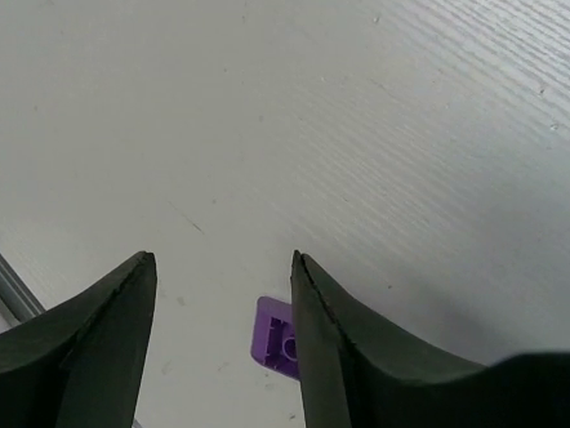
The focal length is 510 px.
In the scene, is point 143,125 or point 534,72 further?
point 143,125

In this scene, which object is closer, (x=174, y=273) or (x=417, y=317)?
(x=417, y=317)

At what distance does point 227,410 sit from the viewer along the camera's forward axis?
12.73 inches

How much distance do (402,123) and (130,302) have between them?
0.177 m

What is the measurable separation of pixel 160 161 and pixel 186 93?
4.8 centimetres

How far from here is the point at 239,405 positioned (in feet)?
1.045

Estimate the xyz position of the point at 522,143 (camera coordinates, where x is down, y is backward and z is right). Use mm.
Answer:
(-31, -230, 104)

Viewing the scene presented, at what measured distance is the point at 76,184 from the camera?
36.2 centimetres

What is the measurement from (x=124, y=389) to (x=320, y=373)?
1.82 inches

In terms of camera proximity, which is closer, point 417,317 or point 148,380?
point 417,317

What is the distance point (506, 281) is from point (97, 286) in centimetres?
19.4

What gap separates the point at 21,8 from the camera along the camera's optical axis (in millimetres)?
367

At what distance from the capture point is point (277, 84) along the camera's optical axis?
10.98 inches

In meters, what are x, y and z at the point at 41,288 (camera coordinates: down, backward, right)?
(0.060, -0.396, -0.198)

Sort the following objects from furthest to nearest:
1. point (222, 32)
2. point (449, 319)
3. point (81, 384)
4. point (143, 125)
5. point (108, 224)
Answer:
point (108, 224) > point (143, 125) > point (222, 32) > point (449, 319) > point (81, 384)

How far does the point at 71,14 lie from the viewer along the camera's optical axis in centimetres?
34.4

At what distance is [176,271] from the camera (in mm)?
328

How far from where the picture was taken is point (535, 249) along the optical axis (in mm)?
233

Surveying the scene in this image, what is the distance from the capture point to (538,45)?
0.223 meters

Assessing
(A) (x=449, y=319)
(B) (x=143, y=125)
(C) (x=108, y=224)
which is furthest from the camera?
(C) (x=108, y=224)

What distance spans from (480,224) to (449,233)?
14mm

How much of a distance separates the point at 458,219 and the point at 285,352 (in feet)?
0.367

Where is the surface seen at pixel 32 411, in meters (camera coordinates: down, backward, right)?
(0.026, -0.062, -0.032)
